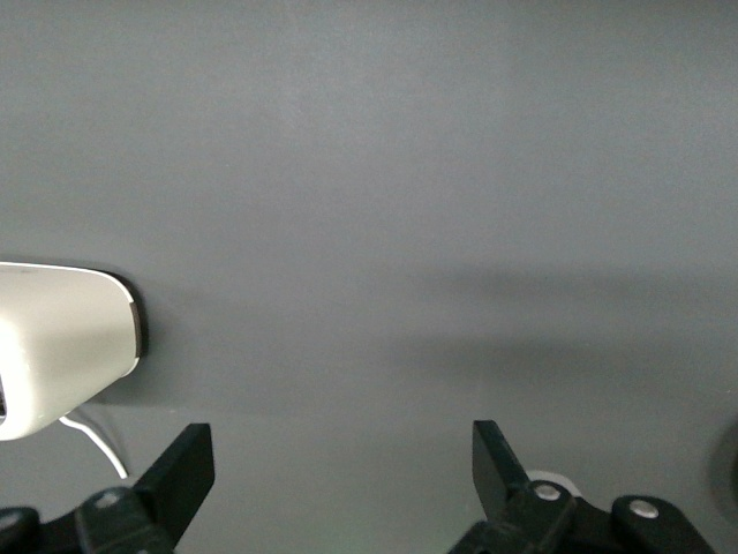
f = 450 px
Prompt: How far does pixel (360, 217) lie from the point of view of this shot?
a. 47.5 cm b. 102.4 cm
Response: a

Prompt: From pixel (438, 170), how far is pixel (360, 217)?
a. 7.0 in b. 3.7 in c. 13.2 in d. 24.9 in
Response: b

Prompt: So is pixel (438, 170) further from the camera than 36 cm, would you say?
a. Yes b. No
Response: a

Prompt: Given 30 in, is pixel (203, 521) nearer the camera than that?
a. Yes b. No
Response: a

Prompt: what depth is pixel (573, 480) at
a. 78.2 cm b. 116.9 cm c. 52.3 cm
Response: c

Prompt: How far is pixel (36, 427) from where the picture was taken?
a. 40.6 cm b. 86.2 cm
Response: a

